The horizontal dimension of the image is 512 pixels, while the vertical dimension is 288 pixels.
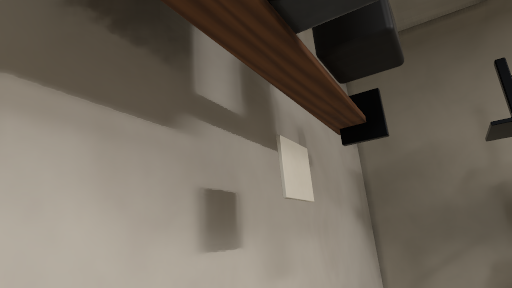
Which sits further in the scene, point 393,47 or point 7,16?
point 393,47

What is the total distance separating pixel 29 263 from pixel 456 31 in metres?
2.698

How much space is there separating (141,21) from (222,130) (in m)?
0.350

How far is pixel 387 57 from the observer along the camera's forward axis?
986 mm

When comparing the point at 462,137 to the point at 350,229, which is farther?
the point at 462,137

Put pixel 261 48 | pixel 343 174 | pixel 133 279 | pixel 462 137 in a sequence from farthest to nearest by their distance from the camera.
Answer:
pixel 462 137 > pixel 343 174 > pixel 261 48 > pixel 133 279

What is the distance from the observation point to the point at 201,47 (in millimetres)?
947

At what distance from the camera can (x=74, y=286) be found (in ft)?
1.640

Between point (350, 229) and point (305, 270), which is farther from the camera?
point (350, 229)

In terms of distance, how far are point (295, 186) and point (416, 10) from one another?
2.124 metres

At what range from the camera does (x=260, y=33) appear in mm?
685

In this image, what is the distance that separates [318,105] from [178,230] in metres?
0.616

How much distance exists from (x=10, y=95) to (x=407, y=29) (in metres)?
2.625

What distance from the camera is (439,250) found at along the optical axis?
2.094 m

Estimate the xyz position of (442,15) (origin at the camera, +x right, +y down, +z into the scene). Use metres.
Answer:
(1.343, -0.925, 2.373)

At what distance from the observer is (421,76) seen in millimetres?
2364

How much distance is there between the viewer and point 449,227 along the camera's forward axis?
209.2cm

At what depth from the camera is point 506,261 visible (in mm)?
1916

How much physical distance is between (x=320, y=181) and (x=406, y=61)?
1414 mm

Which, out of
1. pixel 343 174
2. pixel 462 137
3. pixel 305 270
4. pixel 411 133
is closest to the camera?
pixel 305 270

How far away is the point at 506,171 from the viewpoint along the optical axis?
2.002m

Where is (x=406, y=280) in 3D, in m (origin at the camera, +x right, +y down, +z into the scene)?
(0.983, 0.892, 2.153)

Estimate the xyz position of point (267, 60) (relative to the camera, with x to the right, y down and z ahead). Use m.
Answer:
(0.028, -0.200, 0.790)
